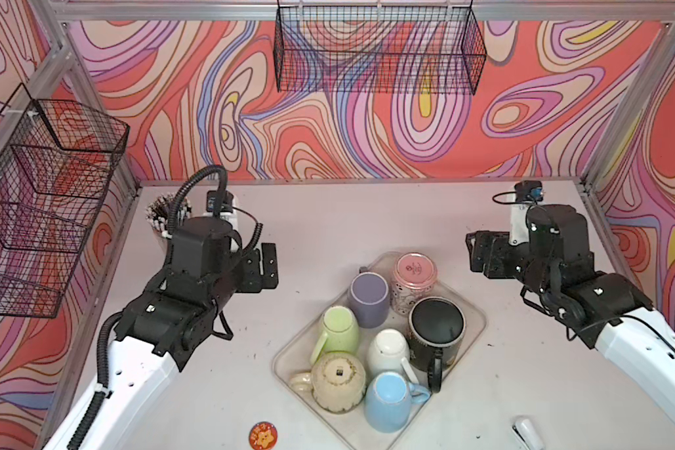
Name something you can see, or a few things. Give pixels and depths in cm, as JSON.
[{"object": "black mug", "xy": [435, 338], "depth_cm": 82.5}, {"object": "cream round mug", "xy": [336, 381], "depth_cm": 81.2}, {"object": "small white object", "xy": [527, 433], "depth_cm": 81.6}, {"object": "beige plastic tray", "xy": [372, 354], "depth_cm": 85.3}, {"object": "white mug", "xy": [388, 349], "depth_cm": 82.2}, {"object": "pink patterned mug", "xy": [414, 273], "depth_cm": 91.9}]
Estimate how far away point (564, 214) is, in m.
0.590
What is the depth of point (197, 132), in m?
1.156
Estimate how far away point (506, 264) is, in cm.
70.4
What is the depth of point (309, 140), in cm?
117.9
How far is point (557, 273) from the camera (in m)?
0.578
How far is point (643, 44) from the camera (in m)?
0.990
